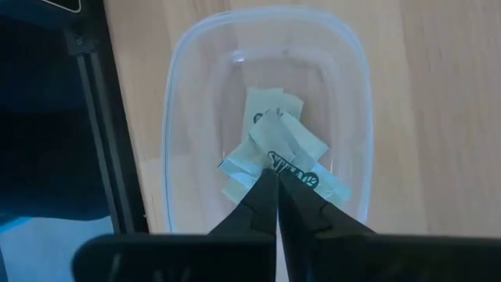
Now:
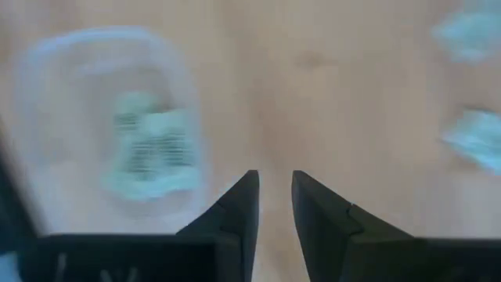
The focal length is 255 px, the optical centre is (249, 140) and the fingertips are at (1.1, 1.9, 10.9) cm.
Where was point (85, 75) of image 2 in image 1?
[230, 61]
